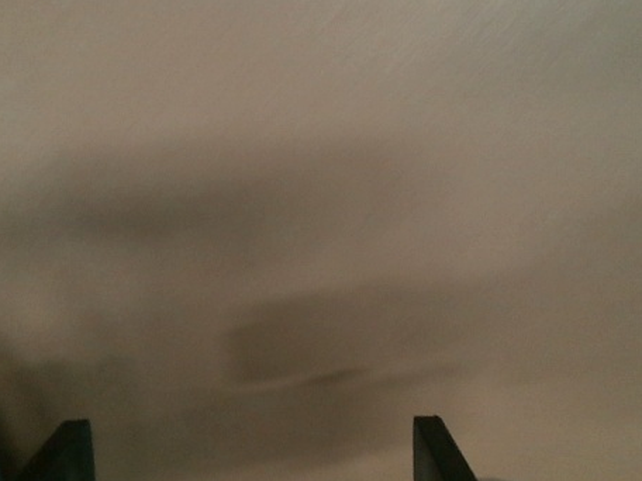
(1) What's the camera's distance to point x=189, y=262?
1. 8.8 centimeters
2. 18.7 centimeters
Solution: 2.
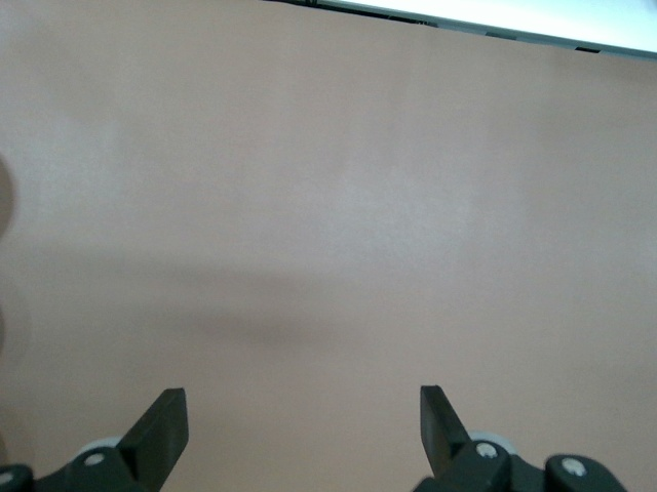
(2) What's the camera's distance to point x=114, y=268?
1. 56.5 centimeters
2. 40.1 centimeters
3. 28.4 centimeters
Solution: 1.
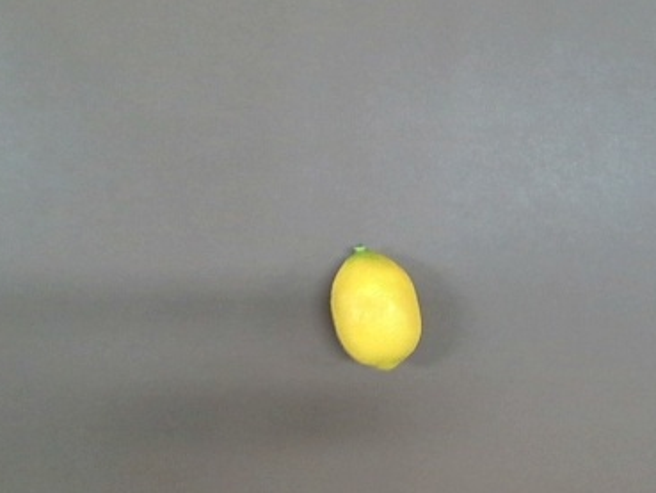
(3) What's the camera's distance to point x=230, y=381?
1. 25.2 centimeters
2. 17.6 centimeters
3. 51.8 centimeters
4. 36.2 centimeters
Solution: 3.
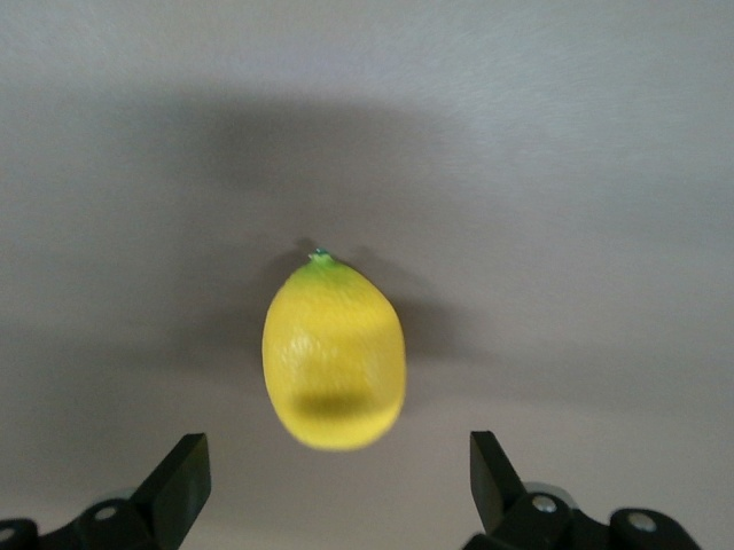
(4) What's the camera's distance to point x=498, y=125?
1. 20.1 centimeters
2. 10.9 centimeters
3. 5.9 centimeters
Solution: 1.
